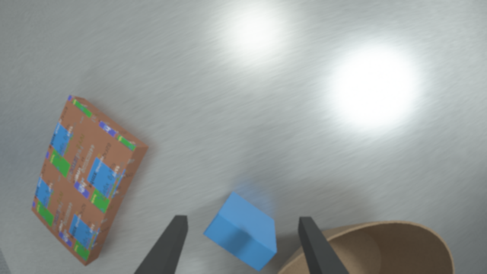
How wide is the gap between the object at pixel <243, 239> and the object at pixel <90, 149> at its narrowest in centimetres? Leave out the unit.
9.5
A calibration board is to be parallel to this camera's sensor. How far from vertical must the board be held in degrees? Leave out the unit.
85
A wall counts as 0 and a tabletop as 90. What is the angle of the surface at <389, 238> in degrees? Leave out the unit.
22
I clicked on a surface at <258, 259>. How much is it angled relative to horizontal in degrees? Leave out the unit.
0
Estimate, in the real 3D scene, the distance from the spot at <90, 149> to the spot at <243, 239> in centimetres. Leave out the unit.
17.8
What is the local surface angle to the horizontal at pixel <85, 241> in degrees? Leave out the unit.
0
